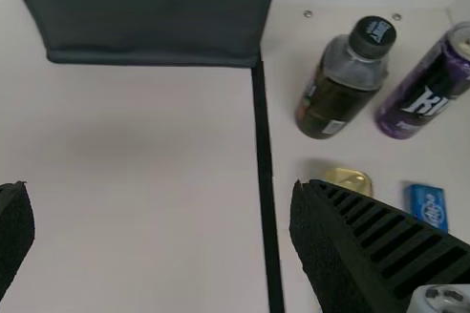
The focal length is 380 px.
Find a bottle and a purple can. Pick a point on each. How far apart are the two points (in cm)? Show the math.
Bottle: pixel (351, 74), depth: about 38.2 cm
Purple can: pixel (460, 58), depth: about 35.9 cm
Offset in the image plane: about 9.8 cm
Depth offset = 38.2 - 35.9 = 2.3 cm
Total distance = sqrt(offset in the image plane^2 + depth offset^2) = sqrt(9.8^2 + 2.3^2) = 10.1 cm
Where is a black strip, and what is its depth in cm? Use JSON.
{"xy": [263, 143], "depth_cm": 49.2}
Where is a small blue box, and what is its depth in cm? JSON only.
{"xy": [424, 198], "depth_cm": 43.4}
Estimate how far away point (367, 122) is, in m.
0.509
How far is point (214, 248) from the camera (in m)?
0.435
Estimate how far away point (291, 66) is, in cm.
54.5
